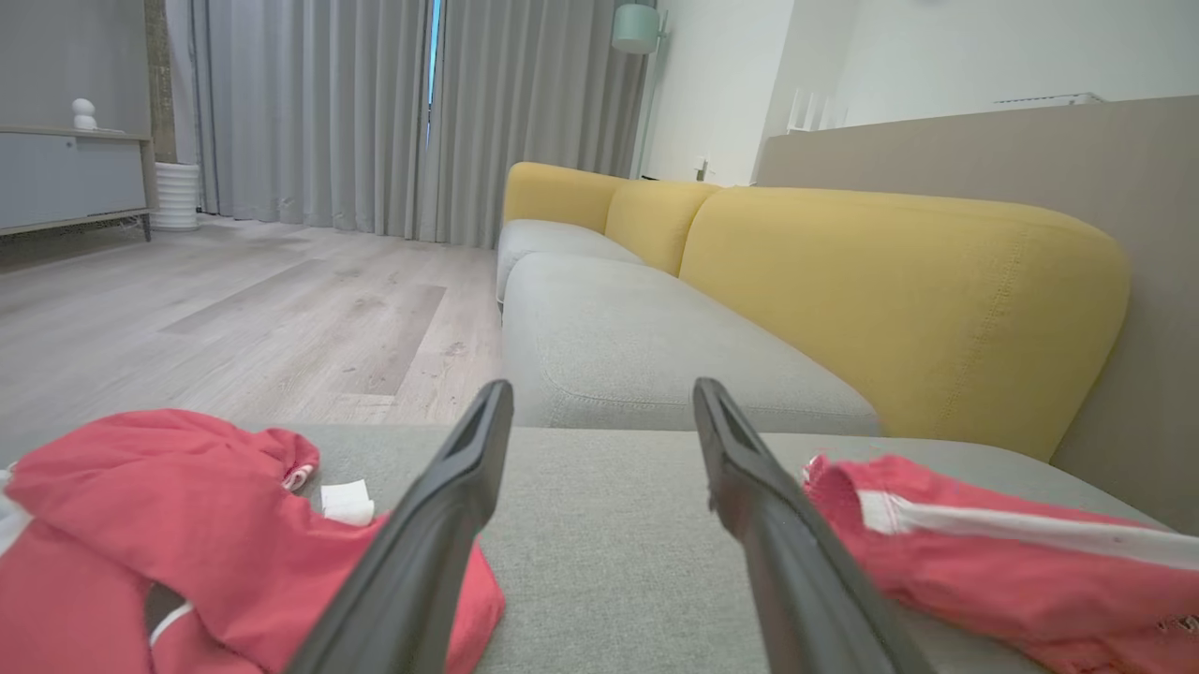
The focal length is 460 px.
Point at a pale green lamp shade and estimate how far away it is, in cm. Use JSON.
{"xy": [636, 27], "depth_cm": 270.2}
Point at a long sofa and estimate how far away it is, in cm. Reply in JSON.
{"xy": [636, 347], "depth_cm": 70.5}
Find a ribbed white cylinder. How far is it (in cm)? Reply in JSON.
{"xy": [175, 194], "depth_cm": 230.7}
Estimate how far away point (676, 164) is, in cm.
258.3
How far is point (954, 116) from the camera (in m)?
1.017
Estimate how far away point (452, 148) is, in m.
3.208
